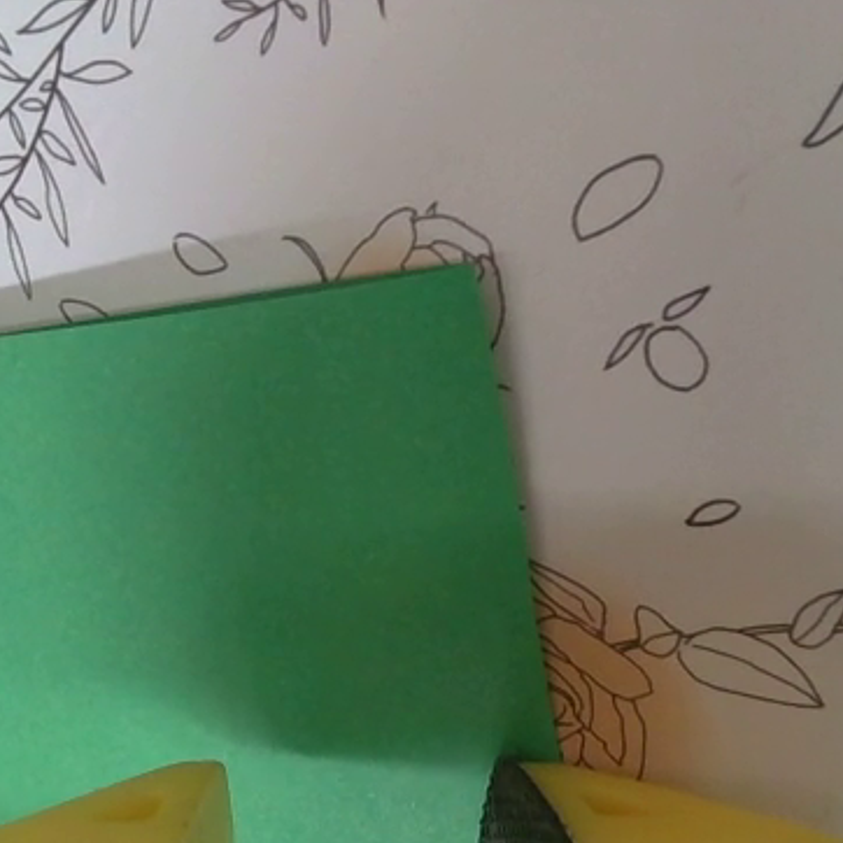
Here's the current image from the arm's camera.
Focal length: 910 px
How should the TCP move, along its own three axes, to reach the floppy bright green paper sheet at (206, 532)?
[A] 0.7 in to the left; 0.9 in down; 0.6 in forward
[B] 0.7 in to the left; 0.9 in up; 0.6 in forward
[B] 0.7 in to the left; 0.9 in up; 0.6 in forward
